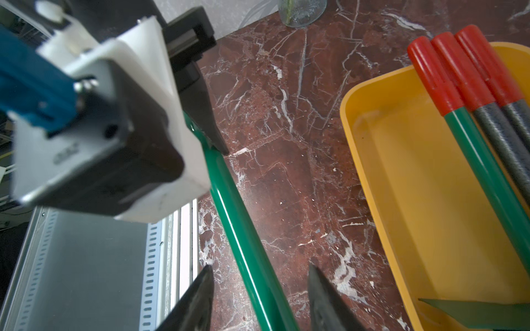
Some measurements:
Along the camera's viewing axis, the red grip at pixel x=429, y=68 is 25.8 centimeters out.
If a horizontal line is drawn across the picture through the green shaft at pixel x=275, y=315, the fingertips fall above it.
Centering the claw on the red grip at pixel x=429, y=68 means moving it 23.4 centimeters to the right and 8.7 centimeters up.
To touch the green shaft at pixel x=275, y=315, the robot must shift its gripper 0.9 centimeters to the right, 3.9 centimeters down and 0.2 centimeters forward.
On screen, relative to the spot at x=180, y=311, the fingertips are higher.
